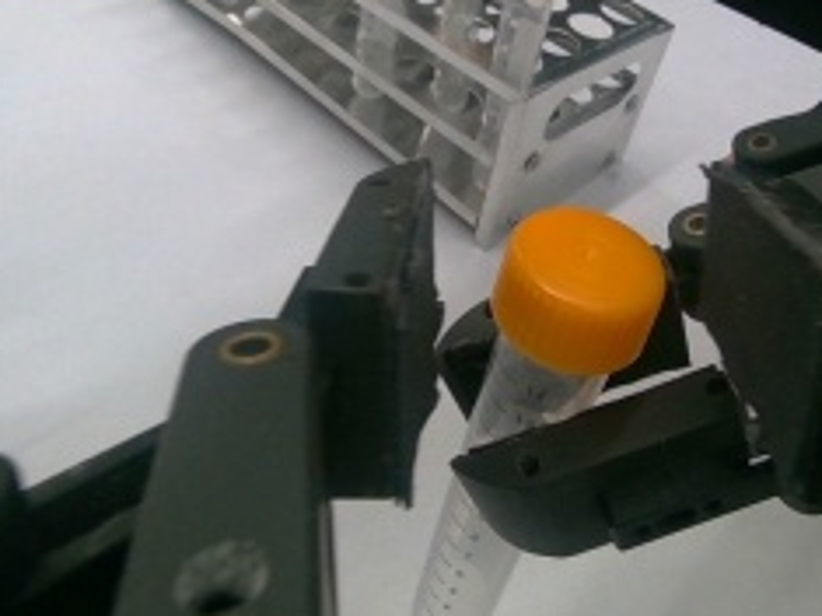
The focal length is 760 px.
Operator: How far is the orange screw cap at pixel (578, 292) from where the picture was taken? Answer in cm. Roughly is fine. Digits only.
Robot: 9
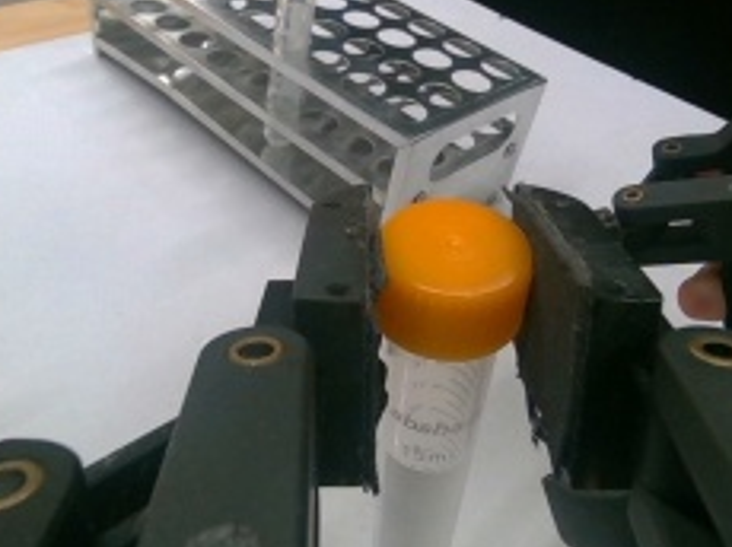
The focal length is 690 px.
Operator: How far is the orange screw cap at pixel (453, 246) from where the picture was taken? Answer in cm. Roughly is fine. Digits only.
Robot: 9
